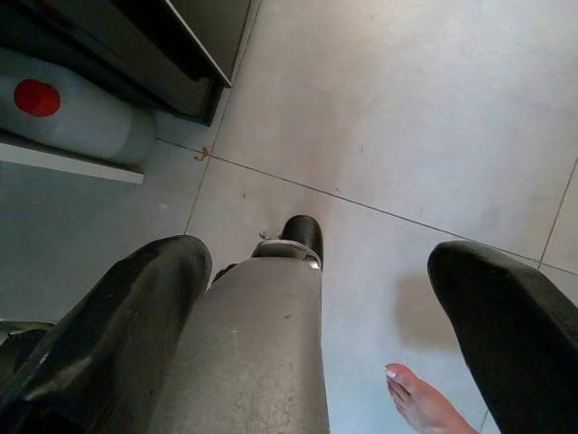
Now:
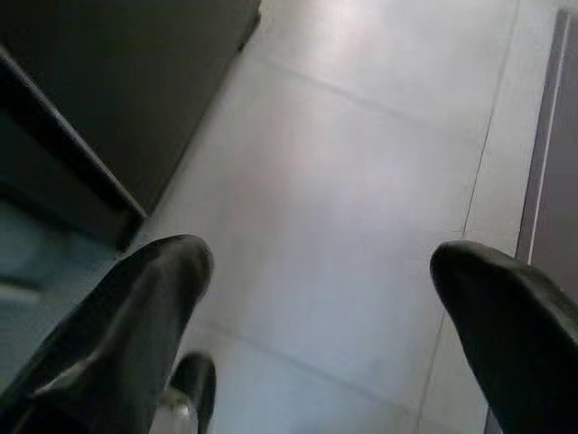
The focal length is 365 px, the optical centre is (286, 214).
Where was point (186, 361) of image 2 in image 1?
[290, 225]
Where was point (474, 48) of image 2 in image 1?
out of view
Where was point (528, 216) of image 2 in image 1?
out of view
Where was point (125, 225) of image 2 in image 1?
[205, 95]
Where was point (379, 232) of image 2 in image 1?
[496, 65]
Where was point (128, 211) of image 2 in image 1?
[208, 78]
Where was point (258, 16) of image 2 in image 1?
out of view
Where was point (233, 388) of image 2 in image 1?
[339, 247]
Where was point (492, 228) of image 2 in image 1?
out of view
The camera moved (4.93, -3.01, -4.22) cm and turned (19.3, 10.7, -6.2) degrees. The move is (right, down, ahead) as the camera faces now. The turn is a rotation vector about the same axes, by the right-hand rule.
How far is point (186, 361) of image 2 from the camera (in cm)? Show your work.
Same point in image 1: (290, 225)
Lens distortion: small
Without the rotation = (290, 225) rotated by (-19.3, -10.7, 6.2) degrees = (210, 352)
Parallax in x = 210 - 186 = 24 px
Pixels from centre = 210 - 286 = -76 px
Depth = (focal length × move right - pixels from centre × move ahead) / parallax = (365 × 4.93 - (-76) × (-4.22)) / 24 = (1799.45 - 320.72) / 24 = 1478.73 / 24 = 61.6 cm
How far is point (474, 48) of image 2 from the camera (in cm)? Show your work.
Same point in image 1: out of view, so can't triangulate
Depth by eye ≈ 87.9 cm
